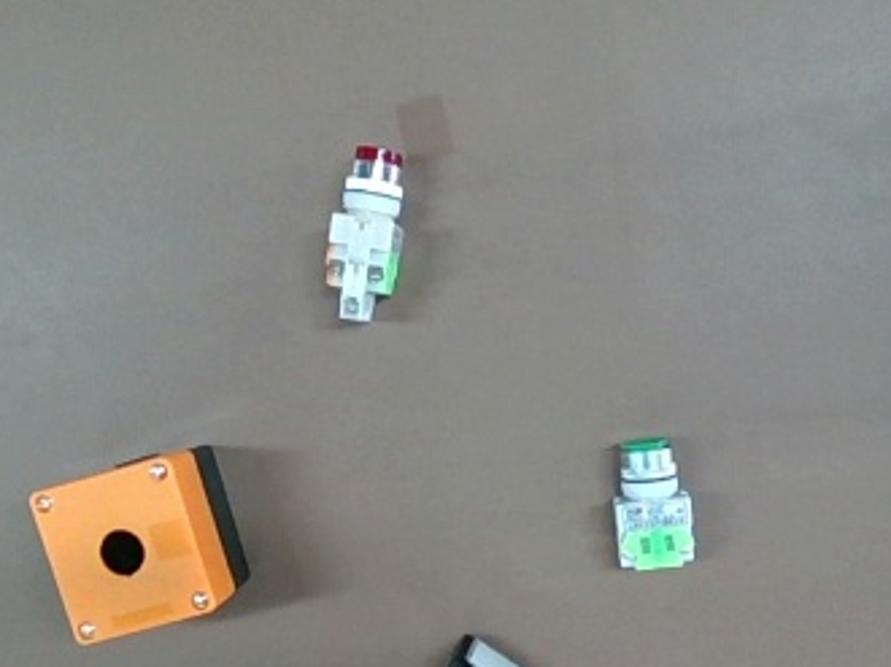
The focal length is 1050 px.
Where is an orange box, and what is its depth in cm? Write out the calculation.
Location: (144, 552)
Edge pixels: (119, 469), (165, 621)
Size in the image = √((165 - 119)² + (621 - 469)²) = 159 px
Physical size ≈ 7.5 cm
Distance from the camera = focal length × physical size / size in the image = 1050 × 7.5 / 159 = 49.5 cm
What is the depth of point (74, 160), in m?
0.530
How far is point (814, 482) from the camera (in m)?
0.544
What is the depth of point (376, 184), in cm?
50.1
